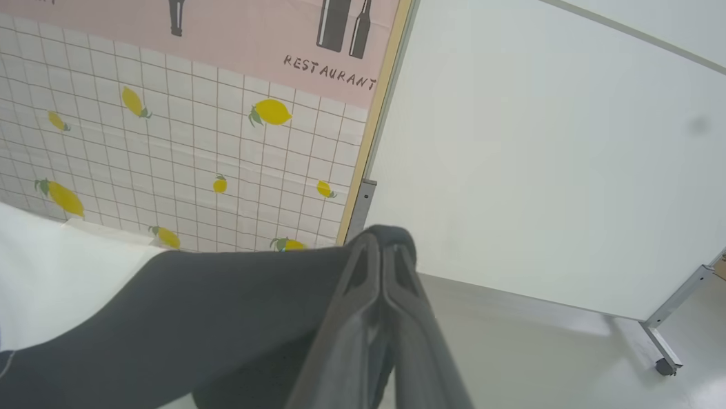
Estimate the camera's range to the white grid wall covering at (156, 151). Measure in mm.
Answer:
697 mm.
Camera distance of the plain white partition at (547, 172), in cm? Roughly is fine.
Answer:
83 cm.
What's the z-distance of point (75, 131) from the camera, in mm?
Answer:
685 mm.
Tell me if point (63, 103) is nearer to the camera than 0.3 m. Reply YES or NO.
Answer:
NO.
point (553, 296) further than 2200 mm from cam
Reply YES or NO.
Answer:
NO.
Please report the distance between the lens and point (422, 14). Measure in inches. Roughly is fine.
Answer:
26 in.
